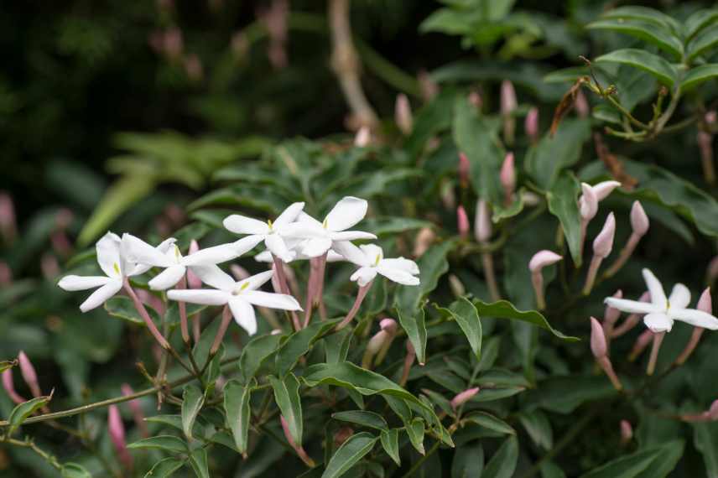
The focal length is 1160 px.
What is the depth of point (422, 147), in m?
0.397
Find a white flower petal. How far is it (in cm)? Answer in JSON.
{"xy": [200, 296], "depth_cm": 26.1}
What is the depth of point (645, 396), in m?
0.336
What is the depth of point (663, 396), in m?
0.336
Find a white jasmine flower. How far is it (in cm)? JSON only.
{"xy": [181, 261], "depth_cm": 27.0}
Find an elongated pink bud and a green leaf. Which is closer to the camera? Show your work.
Elongated pink bud: at (118, 436), depth: about 33.1 cm
Green leaf: at (517, 315), depth: about 29.1 cm
Depths: 29.1 < 33.1
Closer to the camera: green leaf
